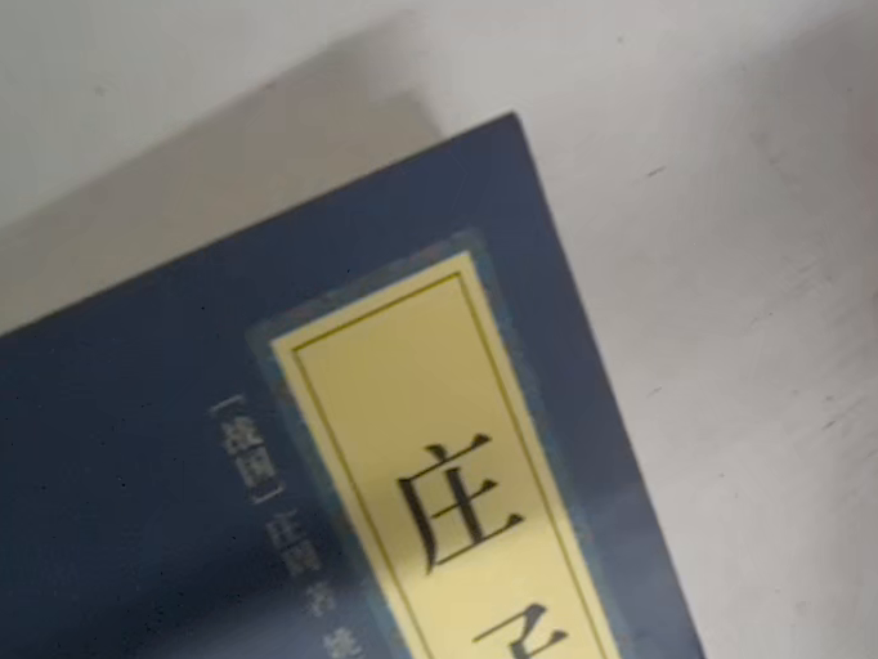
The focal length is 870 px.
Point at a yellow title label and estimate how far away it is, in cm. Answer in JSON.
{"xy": [399, 370], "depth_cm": 11.9}
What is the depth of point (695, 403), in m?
0.176
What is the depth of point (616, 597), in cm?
13.7
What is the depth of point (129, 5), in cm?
12.2
